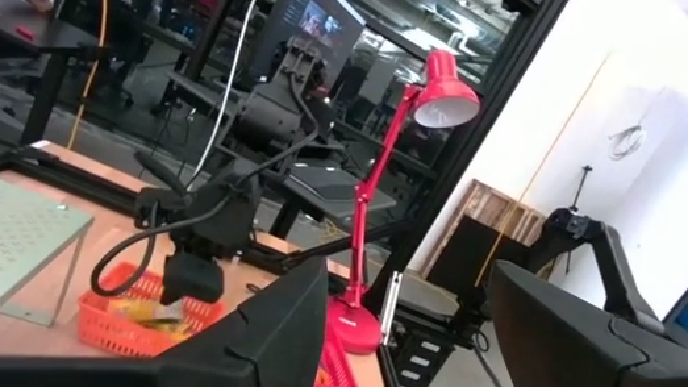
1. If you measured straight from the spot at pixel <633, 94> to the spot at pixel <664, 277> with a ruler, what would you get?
~1.33 m
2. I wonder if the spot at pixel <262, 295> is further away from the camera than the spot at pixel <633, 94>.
No
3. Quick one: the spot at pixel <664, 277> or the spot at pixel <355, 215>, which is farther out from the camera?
Farther: the spot at pixel <664, 277>
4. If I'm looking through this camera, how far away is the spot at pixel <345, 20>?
Depth: 1.66 m.
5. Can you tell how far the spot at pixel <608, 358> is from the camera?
0.06 m, roughly.
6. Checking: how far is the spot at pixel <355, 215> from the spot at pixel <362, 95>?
approx 2.58 m
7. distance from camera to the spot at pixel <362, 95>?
I'd estimate 3.33 m.
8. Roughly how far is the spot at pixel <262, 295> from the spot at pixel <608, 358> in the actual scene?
About 0.06 m apart.
